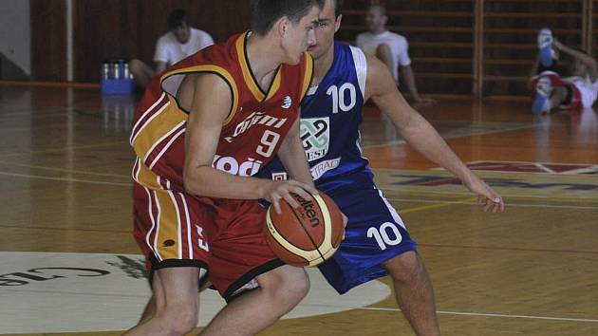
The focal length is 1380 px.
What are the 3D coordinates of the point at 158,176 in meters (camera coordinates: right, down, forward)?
(-0.41, 0.02, 4.09)

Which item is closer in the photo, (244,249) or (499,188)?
(244,249)

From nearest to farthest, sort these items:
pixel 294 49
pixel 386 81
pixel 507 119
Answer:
pixel 294 49
pixel 386 81
pixel 507 119

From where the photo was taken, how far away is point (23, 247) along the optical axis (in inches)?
286

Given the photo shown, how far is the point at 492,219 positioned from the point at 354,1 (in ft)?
43.5

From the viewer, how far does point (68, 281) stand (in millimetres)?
6250

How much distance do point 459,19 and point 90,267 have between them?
14.7 metres

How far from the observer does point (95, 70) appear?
23.0m

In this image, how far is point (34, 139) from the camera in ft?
44.6

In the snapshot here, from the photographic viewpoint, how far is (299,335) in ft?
17.0

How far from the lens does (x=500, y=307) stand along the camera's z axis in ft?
19.0

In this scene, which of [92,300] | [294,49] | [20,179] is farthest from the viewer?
[20,179]

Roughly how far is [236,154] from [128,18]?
1874 cm

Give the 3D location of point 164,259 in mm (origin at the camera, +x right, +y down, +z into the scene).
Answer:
(-385, 262, 3961)

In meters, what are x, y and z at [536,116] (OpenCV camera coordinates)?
(2.93, -0.64, 17.05)

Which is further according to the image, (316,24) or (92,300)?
(92,300)

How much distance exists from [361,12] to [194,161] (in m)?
17.5

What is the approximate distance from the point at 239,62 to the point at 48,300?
2.28m

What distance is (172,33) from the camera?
1770 centimetres

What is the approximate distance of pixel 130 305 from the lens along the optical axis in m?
5.70

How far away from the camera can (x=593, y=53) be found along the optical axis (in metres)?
19.5

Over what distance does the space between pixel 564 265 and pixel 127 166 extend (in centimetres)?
533

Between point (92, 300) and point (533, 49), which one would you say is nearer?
point (92, 300)
